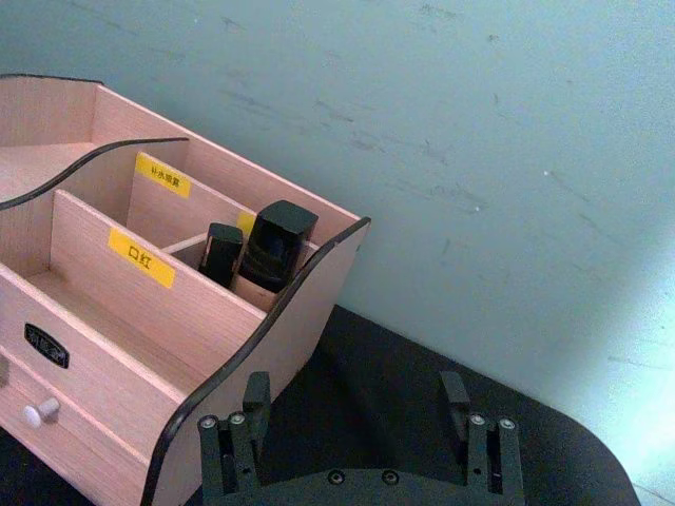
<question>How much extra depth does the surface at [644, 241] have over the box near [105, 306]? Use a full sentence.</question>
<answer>With the box near [105, 306] set to zero depth, the surface at [644, 241] sits at 0.088 m.</answer>
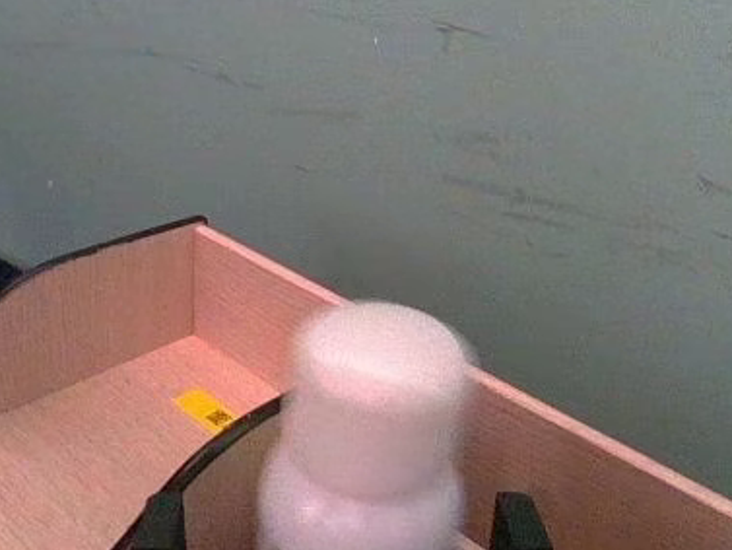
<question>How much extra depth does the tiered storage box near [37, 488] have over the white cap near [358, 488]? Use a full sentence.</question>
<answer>With the white cap near [358, 488] set to zero depth, the tiered storage box near [37, 488] sits at 0.103 m.</answer>
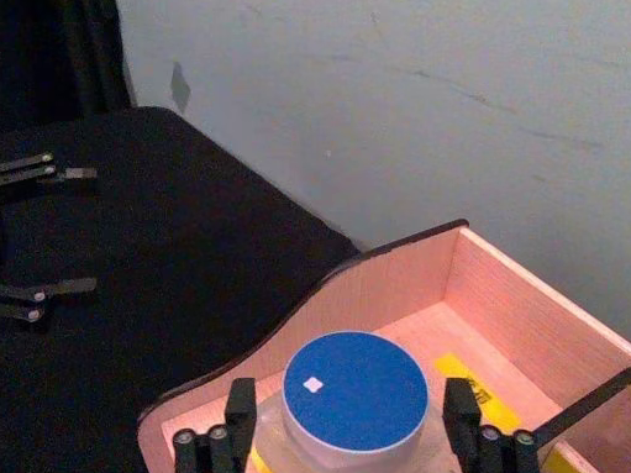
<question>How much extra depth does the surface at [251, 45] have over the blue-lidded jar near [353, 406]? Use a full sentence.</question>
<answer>With the blue-lidded jar near [353, 406] set to zero depth, the surface at [251, 45] sits at 0.367 m.</answer>
